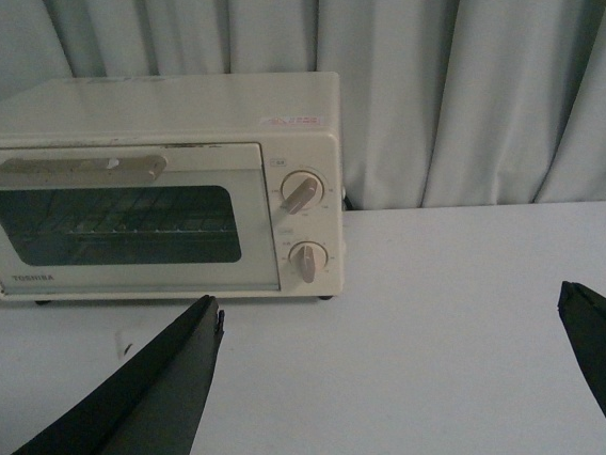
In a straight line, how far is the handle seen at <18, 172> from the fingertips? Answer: 13.8 inches
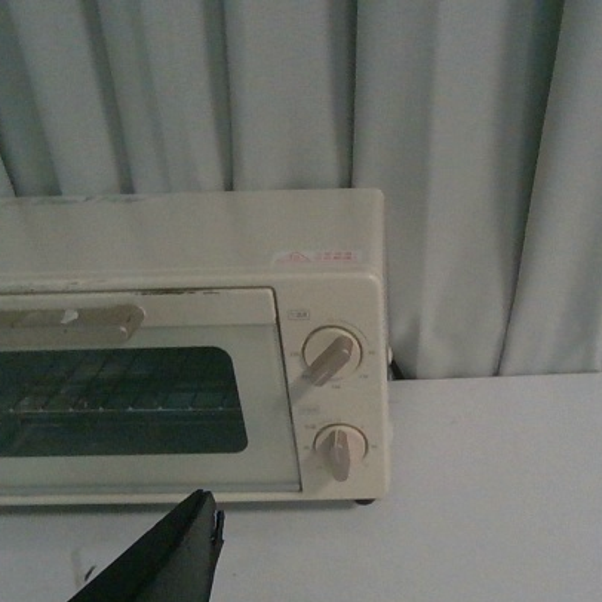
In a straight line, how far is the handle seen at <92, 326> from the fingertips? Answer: 11.4 inches
